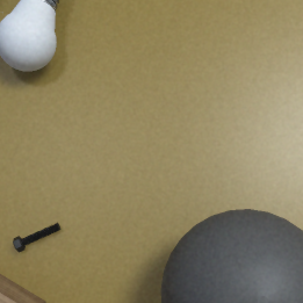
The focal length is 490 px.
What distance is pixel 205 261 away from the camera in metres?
0.167

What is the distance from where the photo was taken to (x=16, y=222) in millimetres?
230

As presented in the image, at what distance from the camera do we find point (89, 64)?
0.810ft

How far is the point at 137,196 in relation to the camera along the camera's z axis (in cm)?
23.2

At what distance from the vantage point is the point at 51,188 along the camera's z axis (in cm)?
23.3

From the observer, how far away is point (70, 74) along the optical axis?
0.807ft

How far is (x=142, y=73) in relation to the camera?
24.5 cm

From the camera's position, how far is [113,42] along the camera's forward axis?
24.9cm

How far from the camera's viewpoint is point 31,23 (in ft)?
0.732
